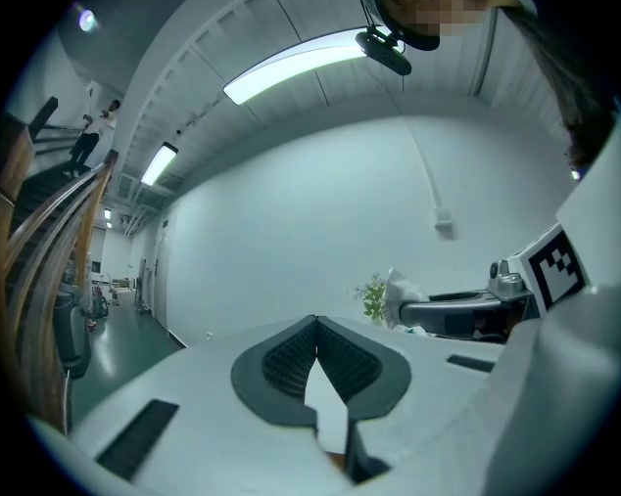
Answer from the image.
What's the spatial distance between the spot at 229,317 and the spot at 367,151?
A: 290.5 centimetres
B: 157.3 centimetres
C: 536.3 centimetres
B: 157.3 centimetres
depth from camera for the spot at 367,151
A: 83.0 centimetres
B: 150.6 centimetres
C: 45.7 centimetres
A: 83.0 centimetres
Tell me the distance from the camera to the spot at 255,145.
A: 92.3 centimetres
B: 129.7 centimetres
B: 129.7 centimetres
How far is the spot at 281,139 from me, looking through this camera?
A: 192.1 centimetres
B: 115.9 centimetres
B: 115.9 centimetres
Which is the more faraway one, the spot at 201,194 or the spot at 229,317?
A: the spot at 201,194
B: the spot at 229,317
A: the spot at 201,194
